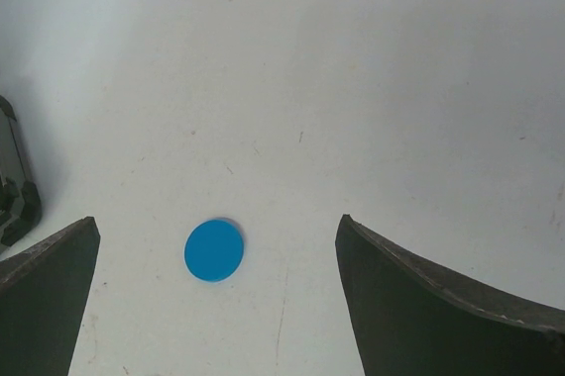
[request] fingertips to the blue disc at pixel (214, 251), forward component along the gripper's pointing direction only?
A: 50 millimetres
B: 28 millimetres
C: 90 millimetres
[reply] C
